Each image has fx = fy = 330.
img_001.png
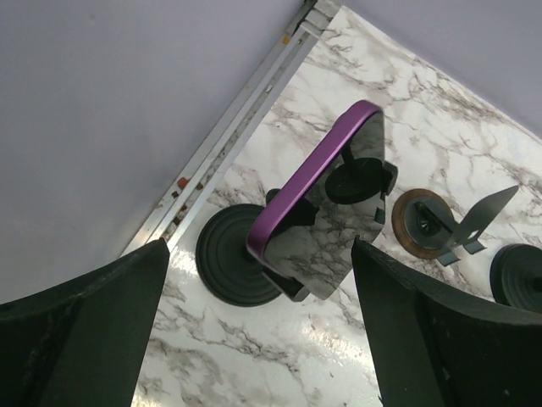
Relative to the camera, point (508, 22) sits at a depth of 42.7 centimetres.
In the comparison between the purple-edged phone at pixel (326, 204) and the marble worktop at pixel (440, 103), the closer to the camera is the purple-edged phone.
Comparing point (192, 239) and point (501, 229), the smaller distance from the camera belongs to point (192, 239).
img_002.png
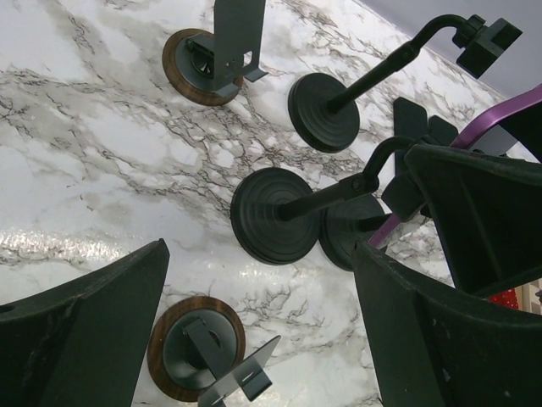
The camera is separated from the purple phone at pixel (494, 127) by 14.8 centimetres.
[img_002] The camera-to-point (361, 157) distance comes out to 47.7 centimetres.
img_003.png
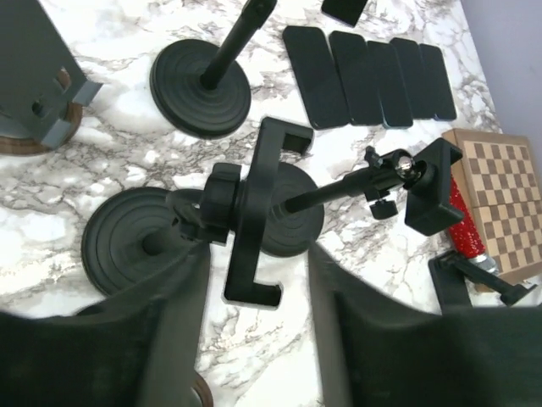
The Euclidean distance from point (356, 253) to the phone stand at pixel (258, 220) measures 33.9 centimetres.
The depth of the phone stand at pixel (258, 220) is 13.0 centimetres.
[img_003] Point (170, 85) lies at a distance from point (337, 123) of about 23.2 centimetres.
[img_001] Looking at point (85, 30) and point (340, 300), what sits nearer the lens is point (85, 30).
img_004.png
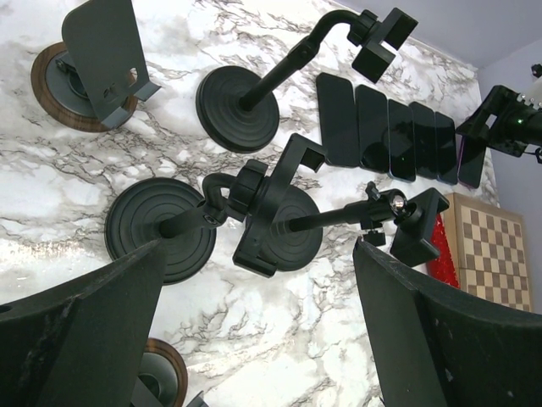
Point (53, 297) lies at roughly 8.5 centimetres from the camera.
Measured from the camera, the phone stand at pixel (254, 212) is 17.0 centimetres away.
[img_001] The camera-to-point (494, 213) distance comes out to 35.9 centimetres.
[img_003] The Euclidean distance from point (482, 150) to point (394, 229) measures 28.7 centimetres.
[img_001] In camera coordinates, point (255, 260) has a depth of 35.4 centimetres.
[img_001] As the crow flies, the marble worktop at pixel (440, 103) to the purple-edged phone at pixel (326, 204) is 46.4 centimetres.
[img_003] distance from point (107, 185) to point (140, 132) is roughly 6.2 centimetres
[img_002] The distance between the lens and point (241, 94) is 40.1 centimetres.
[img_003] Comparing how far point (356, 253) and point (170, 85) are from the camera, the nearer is point (170, 85).
